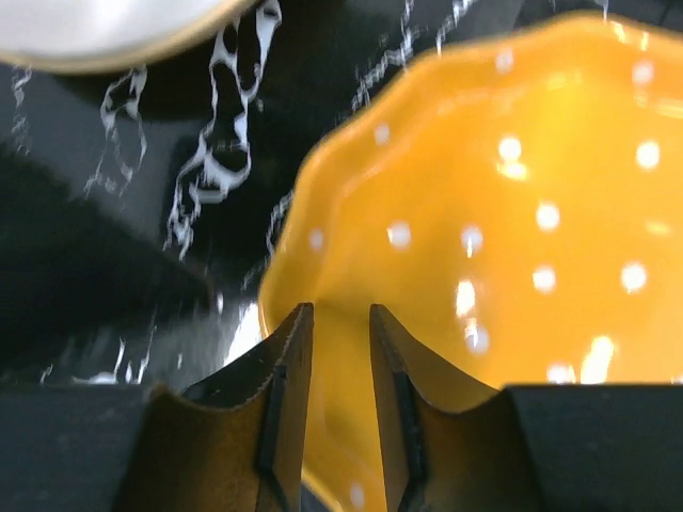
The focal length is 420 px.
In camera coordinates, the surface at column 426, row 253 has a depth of 149 millimeters.
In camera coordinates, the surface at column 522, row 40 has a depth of 134 millimeters.
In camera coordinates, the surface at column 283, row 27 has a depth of 170 millimeters.
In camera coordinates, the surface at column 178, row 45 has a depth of 147 millimeters.
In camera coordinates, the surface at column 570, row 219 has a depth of 143 millimeters.
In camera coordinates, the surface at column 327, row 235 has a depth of 152 millimeters.
